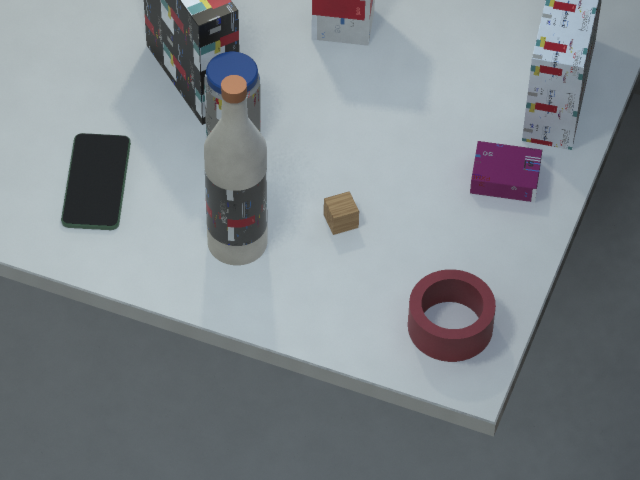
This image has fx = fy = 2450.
**From where the camera stands, is the spot at [627, 146] or the bottle at [236, 181] closer?
[A] the spot at [627, 146] [B] the bottle at [236, 181]**
B

**From where the camera stands, is the phone at [96, 181] or the spot at [603, 352] closer?
[A] the phone at [96, 181] [B] the spot at [603, 352]**
A

**Estimate how far from the lens the block at [341, 213] is.
[A] 14.5m [B] 3.1m [C] 31.4m [D] 6.7m**
B

**Camera-to-box at [190, 41] range?
[A] 3.1m [B] 5.8m**
A

**Where along the depth axis is the spot at [84, 222], counting from the camera?
[A] 3.1m [B] 1.4m [C] 0.7m [D] 0.3m**
A

**Tell me how far into the scene the spot at [584, 61] sits, measured from the camera.
[A] 3.1m [B] 1.4m**
A

**Tell me the distance from the viewpoint to the spot at [232, 71].
[A] 5.6m [B] 3.1m**
B

**Distance between the box at [190, 41] and the spot at [121, 186] please
A rough figure will do.**
0.2m

